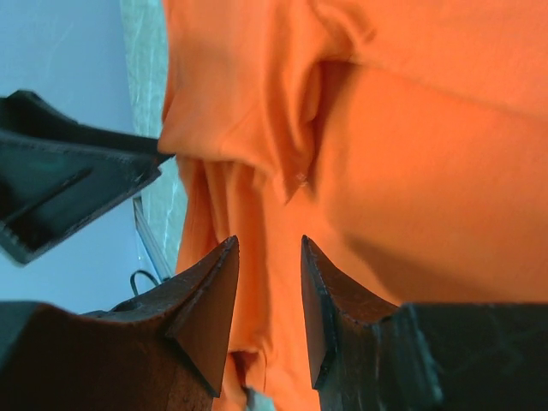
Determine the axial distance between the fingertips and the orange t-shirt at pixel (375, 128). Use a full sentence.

In the pointing direction, the distance still to close between the jaws and the orange t-shirt at pixel (375, 128) is 22 millimeters.

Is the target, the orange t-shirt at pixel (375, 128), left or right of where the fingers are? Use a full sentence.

Compared with the jaws, the orange t-shirt at pixel (375, 128) is off to the right.

